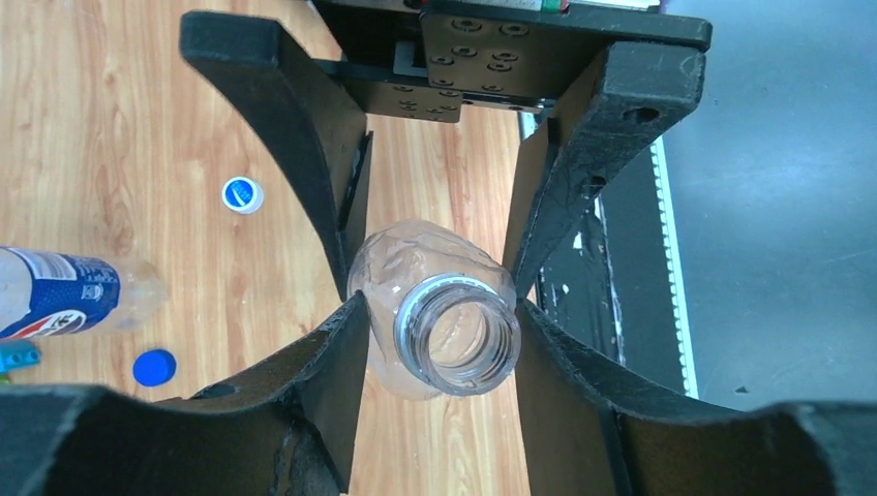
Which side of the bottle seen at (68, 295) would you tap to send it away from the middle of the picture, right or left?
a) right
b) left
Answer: a
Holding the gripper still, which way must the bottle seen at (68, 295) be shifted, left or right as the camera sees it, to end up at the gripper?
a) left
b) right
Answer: b
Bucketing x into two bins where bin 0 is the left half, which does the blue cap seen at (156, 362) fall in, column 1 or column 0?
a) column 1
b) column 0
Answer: b
